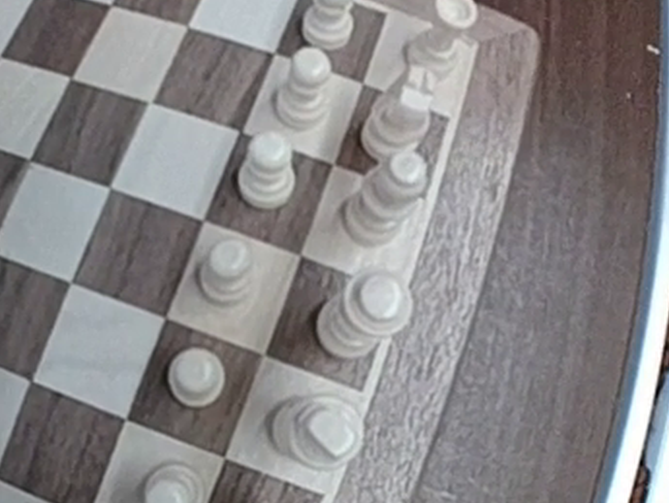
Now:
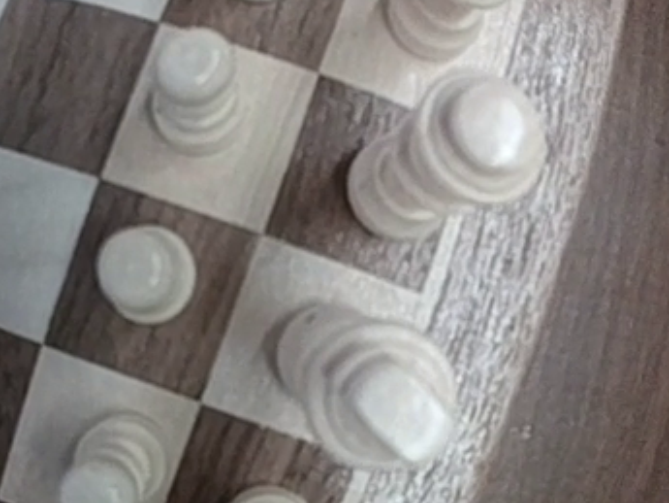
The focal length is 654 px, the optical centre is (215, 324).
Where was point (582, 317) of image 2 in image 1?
[484, 410]
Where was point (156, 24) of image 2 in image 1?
[201, 222]
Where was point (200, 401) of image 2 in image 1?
[224, 457]
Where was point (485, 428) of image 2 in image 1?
[406, 477]
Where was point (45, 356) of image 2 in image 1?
[127, 427]
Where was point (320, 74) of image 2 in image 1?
[302, 256]
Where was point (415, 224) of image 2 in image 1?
[356, 349]
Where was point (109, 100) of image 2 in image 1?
[172, 269]
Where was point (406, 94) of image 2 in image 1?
[354, 268]
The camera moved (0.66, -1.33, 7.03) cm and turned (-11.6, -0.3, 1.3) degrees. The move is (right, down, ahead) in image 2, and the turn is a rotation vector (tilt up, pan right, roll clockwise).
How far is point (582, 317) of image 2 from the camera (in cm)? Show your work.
Match in image 1: (484, 410)
Lens distortion: too large to triangulate
Depth ~ 13.2 cm
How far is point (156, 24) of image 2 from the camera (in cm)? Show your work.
Match in image 1: (201, 222)
Lens distortion: too large to triangulate
Depth ~ 10.8 cm
